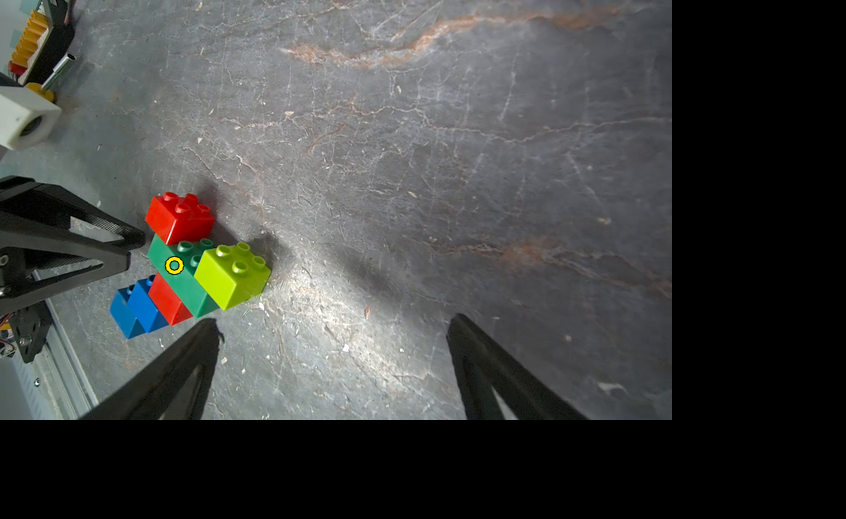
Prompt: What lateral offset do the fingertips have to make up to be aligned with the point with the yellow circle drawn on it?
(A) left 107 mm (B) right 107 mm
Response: A

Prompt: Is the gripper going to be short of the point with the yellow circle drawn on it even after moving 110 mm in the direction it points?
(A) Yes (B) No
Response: B

